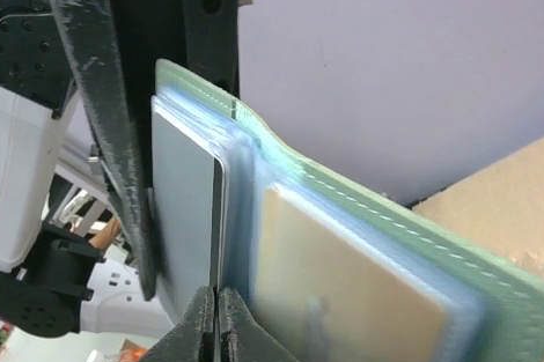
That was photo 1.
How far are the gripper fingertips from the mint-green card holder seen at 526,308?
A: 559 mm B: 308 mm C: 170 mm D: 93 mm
D
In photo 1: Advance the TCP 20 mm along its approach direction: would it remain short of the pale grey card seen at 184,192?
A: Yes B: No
A
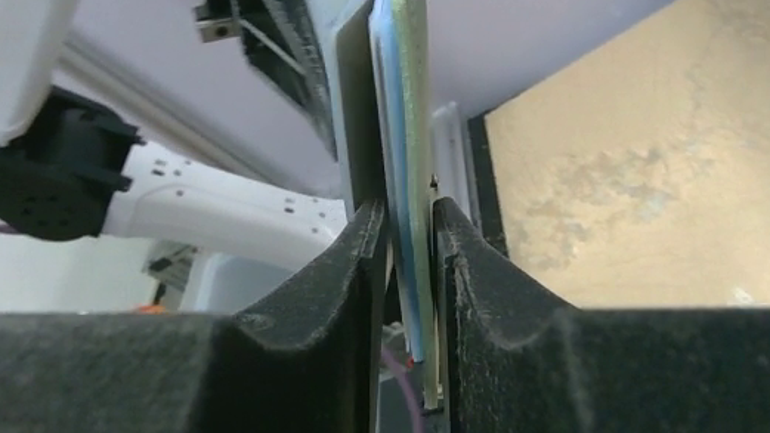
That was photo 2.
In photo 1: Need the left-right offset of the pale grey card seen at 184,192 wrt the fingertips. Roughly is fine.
11 mm to the left
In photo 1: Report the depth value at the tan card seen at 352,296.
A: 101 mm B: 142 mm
A
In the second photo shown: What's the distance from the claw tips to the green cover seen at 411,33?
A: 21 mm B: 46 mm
B
